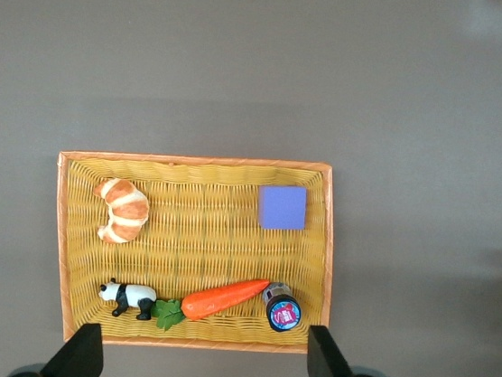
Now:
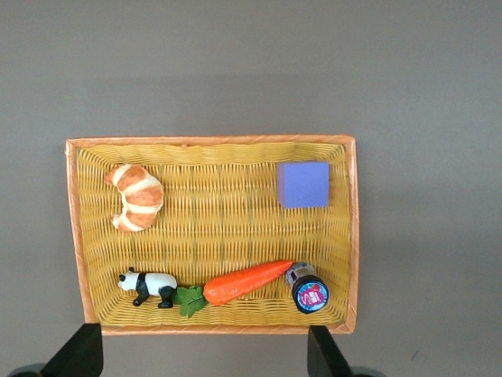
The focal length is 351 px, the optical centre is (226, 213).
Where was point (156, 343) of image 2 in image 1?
[132, 354]
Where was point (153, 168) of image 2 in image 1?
[141, 184]
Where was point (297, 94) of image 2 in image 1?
[281, 123]
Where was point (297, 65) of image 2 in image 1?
[283, 96]
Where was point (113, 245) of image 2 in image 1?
[97, 255]
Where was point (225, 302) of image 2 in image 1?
[201, 317]
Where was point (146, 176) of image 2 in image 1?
[133, 191]
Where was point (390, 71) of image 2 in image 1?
[368, 107]
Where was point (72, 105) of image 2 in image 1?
[68, 119]
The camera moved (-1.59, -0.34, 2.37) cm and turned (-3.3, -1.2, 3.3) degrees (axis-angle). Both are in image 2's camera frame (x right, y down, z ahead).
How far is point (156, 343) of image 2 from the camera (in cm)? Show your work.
In image 1: (132, 354)
Lens distortion: small
Without the rotation = (132, 354) rotated by (3.3, 1.2, -3.3) degrees = (149, 335)
Disparity in y = 335 - 343 = -8 px, too small to triangulate
Depth by eye: about 57.9 cm
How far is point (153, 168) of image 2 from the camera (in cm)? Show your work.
In image 1: (141, 184)
Lens distortion: small
Without the rotation = (141, 184) rotated by (3.3, 1.2, -3.3) degrees = (146, 168)
Disparity in x = 146 - 153 = -7 px, too small to triangulate
Depth by eye: about 53.5 cm
